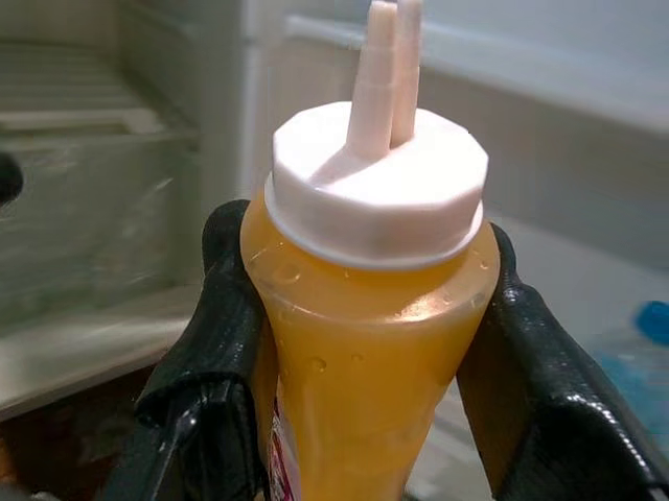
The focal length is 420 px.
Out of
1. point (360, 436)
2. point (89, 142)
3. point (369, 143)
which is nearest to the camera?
point (369, 143)

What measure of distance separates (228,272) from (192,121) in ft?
1.47

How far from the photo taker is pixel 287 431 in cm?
8.9

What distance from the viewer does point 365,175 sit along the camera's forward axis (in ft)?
0.19

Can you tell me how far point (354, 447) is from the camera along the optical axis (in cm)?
8.3

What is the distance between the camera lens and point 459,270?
65mm

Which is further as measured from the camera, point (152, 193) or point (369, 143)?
point (152, 193)

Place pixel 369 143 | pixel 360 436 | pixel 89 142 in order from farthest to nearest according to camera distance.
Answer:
pixel 89 142 → pixel 360 436 → pixel 369 143

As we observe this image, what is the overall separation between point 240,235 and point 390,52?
3.8 cm

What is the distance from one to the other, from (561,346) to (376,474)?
0.05 m

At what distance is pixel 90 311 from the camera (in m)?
0.51

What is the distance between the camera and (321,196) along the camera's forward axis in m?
0.06

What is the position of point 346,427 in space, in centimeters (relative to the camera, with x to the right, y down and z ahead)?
(0.2, 3.4, 7.9)

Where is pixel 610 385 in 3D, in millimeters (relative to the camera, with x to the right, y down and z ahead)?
(39, 20, 59)

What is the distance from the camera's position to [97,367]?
1.502 ft

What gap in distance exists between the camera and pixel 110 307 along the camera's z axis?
52.6 centimetres

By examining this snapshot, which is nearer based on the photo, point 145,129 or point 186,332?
point 186,332

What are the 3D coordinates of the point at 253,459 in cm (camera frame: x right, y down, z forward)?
(-1.2, 3.1, 6.1)

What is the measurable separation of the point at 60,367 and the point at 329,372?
49.5cm

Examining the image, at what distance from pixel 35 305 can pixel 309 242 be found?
0.54 meters

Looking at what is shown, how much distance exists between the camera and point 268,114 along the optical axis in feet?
1.18

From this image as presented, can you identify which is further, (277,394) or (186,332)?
(277,394)

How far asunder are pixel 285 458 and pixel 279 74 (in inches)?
12.41
